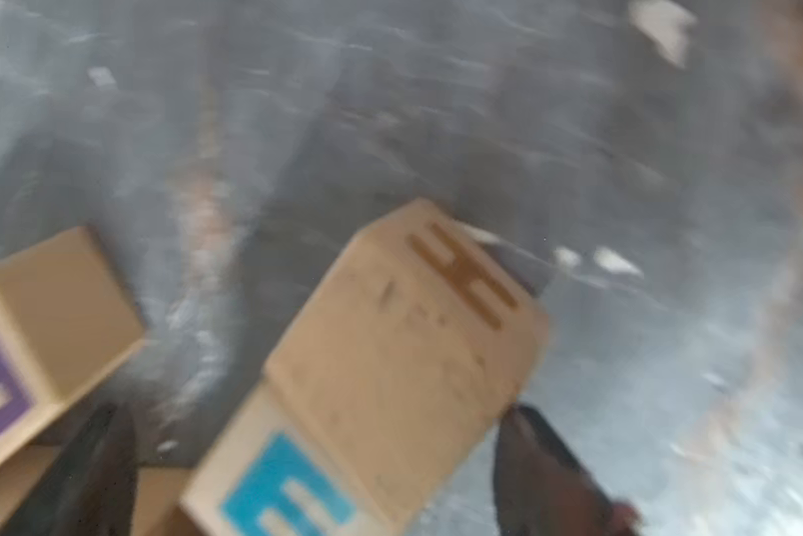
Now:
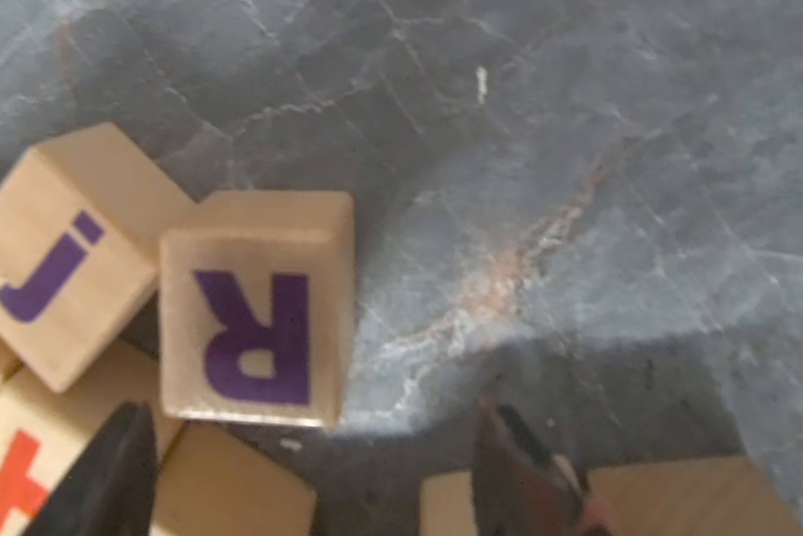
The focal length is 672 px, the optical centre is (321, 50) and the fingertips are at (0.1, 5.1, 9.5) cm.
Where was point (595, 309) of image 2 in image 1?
[273, 176]
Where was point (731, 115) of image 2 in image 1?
out of view
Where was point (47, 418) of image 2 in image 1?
out of view
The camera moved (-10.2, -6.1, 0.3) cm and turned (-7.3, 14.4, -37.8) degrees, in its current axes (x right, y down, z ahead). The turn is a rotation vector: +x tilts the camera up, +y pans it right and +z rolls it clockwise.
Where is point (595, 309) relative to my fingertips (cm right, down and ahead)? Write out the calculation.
Same point in image 1: (273, 176)
Lens distortion: small
Corrected for the turn = (273, 176) rotated by (7.3, -14.4, 37.8) degrees = (66, -15)
Shift in x = 66 − 595 = -529 px
Pixels from centre = 66 − 321 = -255 px
Depth = (focal length × move right − pixels from centre × move ahead) / shift = (672 × (-10.2) − (-255) × 0.3) / (-529) = (-6854.4 − (-76.5)) / (-529) = -6777.9 / (-529) = 12.8 cm
Right of the camera ≈ 5.2 cm
Down from the camera ≈ 4.6 cm
From the fingertips = (right, down, depth) − fingertips = (5.2, 4.6, 12.8) − (0.1, 5.1, 9.5) = (5.1, -0.5, 3.3) cm
Between the fingers? no
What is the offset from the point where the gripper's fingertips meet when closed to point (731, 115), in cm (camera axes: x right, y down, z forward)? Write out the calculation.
Same point in image 1: out of view, so can't triangulate
Estimated depth ≈ 12.4 cm
Right of the camera = (x − centre x) × depth / focal length = (731 − 321) × 12.4 / 672 = 7.6 cm
Down from the camera = (y − centre y) × depth / focal length = (115 − 50) × 12.4 / 672 = 1.2 cm
From the fingertips = (right, down, depth) − fingertips = (7.6, 1.2, 12.4) − (0.1, 5.1, 9.5) = (7.5, -3.9, 2.9) cm
Between the fingers? no
